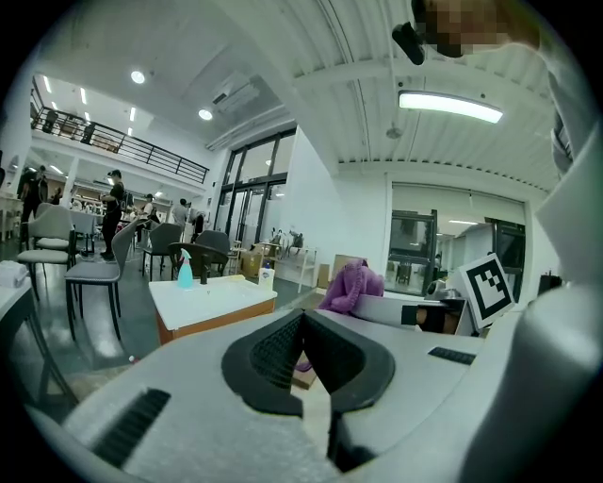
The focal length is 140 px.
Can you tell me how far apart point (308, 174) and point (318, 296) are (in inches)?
105.31

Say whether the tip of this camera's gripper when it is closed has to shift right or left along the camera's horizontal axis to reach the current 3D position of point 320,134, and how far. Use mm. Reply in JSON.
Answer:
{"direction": "right", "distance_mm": 295}

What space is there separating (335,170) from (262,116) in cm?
335.3

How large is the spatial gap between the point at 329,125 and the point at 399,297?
3.10m

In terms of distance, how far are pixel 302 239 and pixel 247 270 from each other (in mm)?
1365

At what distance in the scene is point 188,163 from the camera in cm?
448.7

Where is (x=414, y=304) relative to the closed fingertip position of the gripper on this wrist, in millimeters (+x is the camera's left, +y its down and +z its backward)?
(-105, 13, -1)

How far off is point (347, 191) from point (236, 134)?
494.3cm

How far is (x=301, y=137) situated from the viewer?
343.0 cm

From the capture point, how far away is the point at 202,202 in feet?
17.01

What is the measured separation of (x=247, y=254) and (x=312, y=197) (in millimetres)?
1868

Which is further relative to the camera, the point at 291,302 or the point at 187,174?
the point at 187,174

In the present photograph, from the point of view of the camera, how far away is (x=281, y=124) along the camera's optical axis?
3.82 meters

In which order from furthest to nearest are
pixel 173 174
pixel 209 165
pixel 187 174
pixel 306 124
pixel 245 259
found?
pixel 209 165 → pixel 187 174 → pixel 173 174 → pixel 245 259 → pixel 306 124

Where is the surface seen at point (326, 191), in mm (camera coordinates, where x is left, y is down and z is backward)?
(-571, -1011, -2969)

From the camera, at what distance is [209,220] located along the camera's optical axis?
4894mm

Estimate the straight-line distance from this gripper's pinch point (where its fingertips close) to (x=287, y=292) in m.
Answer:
2.31

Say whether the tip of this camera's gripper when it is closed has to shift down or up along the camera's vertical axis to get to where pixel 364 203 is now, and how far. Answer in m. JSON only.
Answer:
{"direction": "up", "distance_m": 0.725}

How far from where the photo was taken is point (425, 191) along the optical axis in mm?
2239

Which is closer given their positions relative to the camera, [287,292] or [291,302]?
[291,302]

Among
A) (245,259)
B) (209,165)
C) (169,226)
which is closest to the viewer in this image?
(169,226)

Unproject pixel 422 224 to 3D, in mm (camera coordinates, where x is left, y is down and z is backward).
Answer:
(-2396, -245, -2268)

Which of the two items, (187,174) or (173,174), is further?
(187,174)

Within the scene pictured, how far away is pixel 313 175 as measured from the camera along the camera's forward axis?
3149 millimetres

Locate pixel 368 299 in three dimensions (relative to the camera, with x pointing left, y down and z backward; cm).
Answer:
(-7.5, 6.8, -14.0)

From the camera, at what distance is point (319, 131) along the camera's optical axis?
1.75 metres

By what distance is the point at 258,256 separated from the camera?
2.83m
